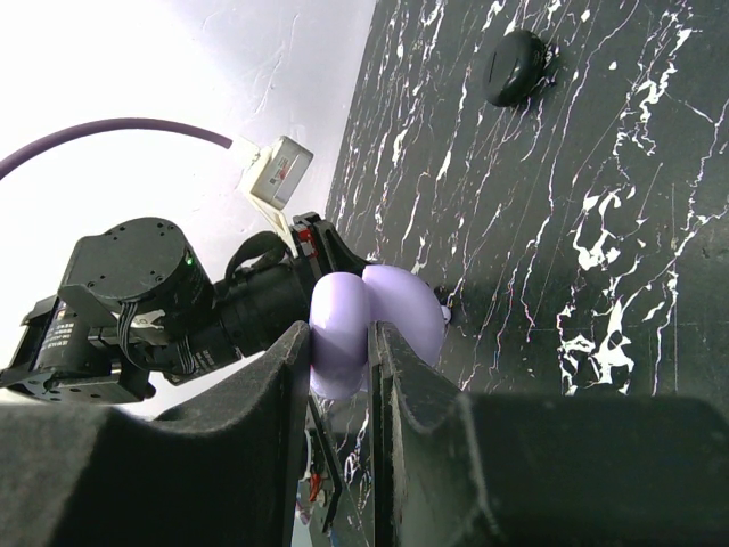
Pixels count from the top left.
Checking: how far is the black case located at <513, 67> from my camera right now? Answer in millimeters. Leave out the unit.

287

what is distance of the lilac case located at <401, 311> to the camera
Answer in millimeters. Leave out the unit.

158

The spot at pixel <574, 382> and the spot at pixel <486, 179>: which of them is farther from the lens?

spot at pixel <486, 179>

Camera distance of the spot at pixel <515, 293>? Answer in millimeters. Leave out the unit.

278

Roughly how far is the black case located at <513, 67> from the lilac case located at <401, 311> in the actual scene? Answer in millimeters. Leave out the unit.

213

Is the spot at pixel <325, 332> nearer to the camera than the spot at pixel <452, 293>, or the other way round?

spot at pixel <325, 332>

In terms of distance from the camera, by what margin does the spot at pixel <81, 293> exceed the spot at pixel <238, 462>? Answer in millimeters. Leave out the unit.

185

